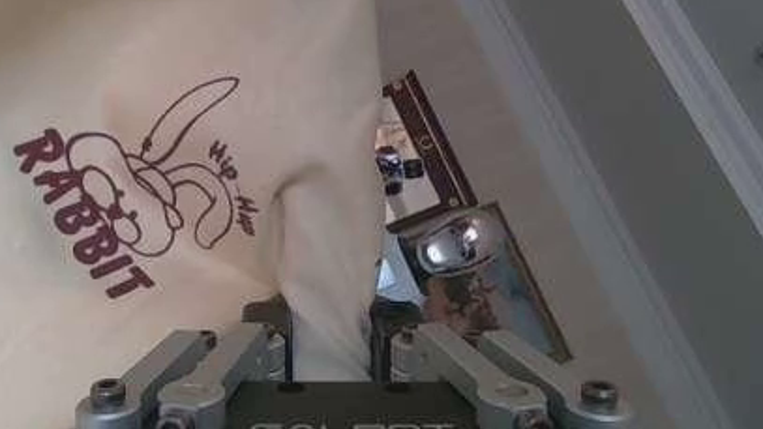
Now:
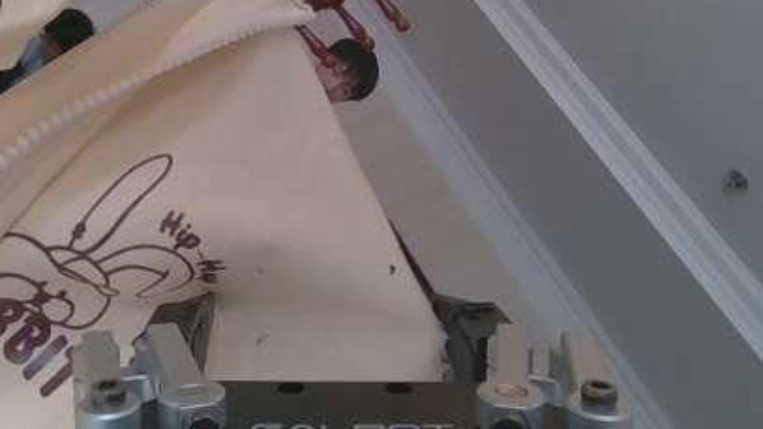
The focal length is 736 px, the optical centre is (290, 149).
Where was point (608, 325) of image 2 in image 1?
[614, 191]
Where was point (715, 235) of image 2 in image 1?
[737, 107]
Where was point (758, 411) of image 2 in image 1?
[745, 279]
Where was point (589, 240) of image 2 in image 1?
[609, 106]
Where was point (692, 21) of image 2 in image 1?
out of view
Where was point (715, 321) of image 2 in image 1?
[720, 191]
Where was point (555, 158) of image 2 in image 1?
[589, 19]
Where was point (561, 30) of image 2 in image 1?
out of view
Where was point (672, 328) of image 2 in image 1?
[676, 197]
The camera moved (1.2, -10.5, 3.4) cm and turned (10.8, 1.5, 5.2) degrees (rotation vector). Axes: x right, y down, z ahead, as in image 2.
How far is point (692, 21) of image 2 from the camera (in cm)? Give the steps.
Match in image 1: out of view, so can't triangulate
Depth ≈ 229.0 cm
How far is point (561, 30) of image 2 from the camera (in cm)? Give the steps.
Match in image 1: out of view, so can't triangulate
Depth ≈ 294.0 cm
